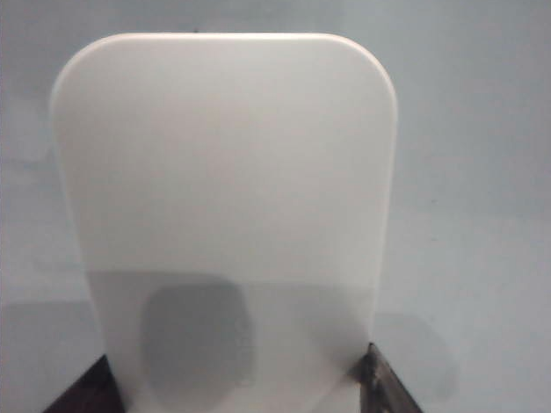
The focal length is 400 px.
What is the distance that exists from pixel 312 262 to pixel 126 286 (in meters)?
0.04

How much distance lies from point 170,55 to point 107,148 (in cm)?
2.1

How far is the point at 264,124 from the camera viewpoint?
0.08 meters

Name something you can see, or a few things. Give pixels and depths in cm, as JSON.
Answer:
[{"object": "eraser", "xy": [224, 170], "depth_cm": 8.0}]

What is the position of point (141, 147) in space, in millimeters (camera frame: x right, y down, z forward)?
(-26, -11, 77)

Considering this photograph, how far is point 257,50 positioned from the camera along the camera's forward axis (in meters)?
0.07

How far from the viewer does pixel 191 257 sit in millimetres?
86

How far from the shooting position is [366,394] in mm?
91

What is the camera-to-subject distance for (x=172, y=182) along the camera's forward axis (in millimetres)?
80

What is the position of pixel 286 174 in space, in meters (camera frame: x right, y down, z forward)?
(0.002, -0.007, 0.082)

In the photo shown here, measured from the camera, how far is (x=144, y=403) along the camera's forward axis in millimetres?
93

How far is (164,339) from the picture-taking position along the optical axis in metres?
0.09

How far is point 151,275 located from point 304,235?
1.33 inches

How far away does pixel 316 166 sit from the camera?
0.271 ft
